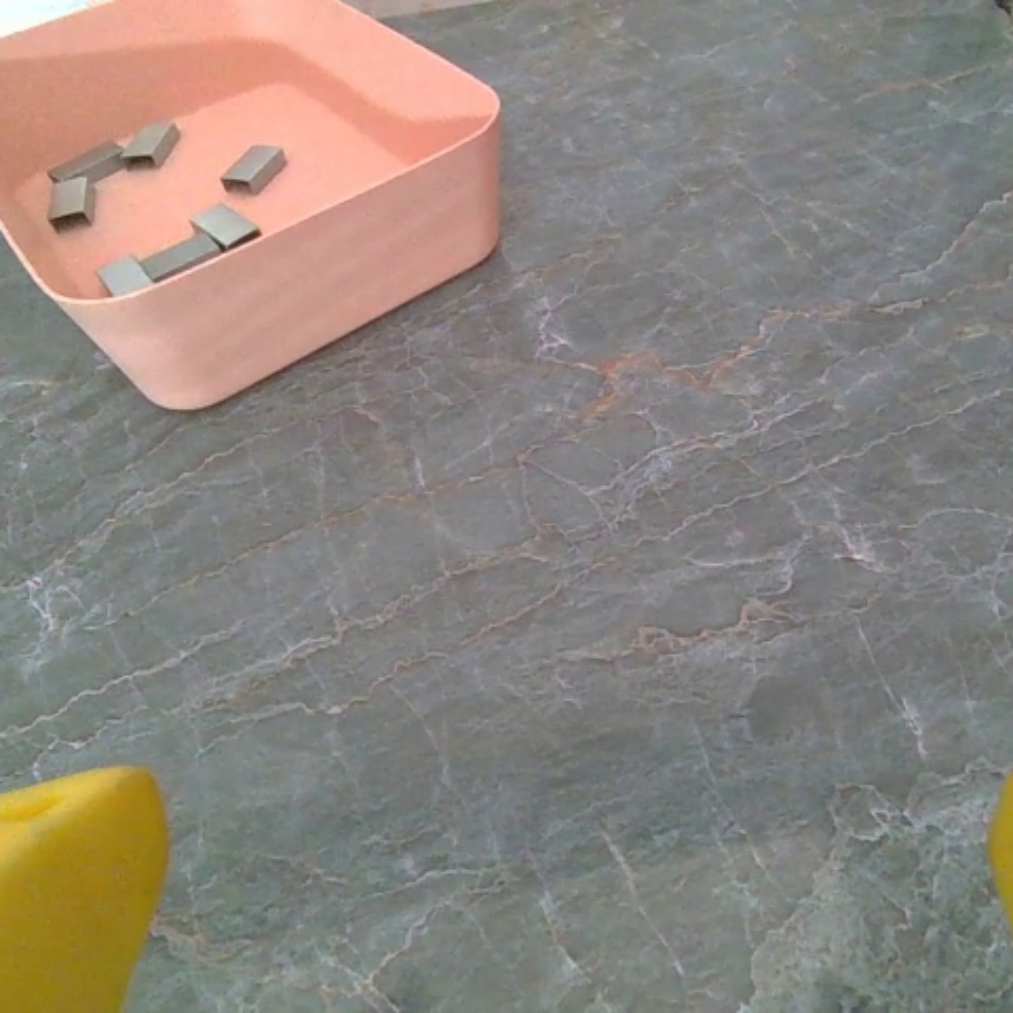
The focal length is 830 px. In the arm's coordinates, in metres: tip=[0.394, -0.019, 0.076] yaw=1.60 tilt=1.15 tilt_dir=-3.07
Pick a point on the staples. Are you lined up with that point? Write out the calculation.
Staples: at (224, 224)
Where the gripper would land if it went straight down: (611, 933)
Error right in the picture ≈ -0.122 m
Error up in the picture ≈ 0.211 m
Picture right, in the arm's axes = (cos(yaw), sin(yaw)) = (cos(1.60), sin(1.60)) = (-0.029, 1.000)
Picture up, in the arm's axes = (-sin(yaw), cos(yaw)) = (-1.000, -0.029)
Move = error right × picture right + error up × picture up = -0.122 × (-0.029, 1.000) + 0.211 × (-1.000, -0.029) = (-0.207, -0.128) m
Target = tip + move = (0.394, -0.019) + (-0.207, -0.128) = (0.187, -0.147) m
Distance to move = √((-0.207)² + (-0.128)²) = 0.243 m
Lined up (within 0.02 m)? 0.243 ≥ 0.02, so no
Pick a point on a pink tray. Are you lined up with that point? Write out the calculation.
Pink tray: at (315, 254)
Where the gripper would land if it went straight down: (611, 933)
Error right in the picture ≈ -0.070 m
Error up in the picture ≈ 0.151 m
Picture right, in the arm's axes = (cos(yaw), sin(yaw)) = (cos(1.60), sin(1.60)) = (-0.029, 1.000)
Picture up, in the arm's axes = (-sin(yaw), cos(yaw)) = (-1.000, -0.029)
Move = error right × picture right + error up × picture up = -0.070 × (-0.029, 1.000) + 0.151 × (-1.000, -0.029) = (-0.149, -0.074) m
Target = tip + move = (0.394, -0.019) + (-0.149, -0.074) = (0.245, -0.093) m
Distance to move = √((-0.149)² + (-0.074)²) = 0.166 m
Lined up (within 0.02 m)? 0.166 ≥ 0.02, so no
